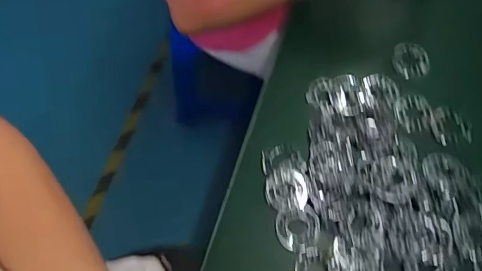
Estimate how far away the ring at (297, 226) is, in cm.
59.4
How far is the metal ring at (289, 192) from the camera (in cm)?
61.3
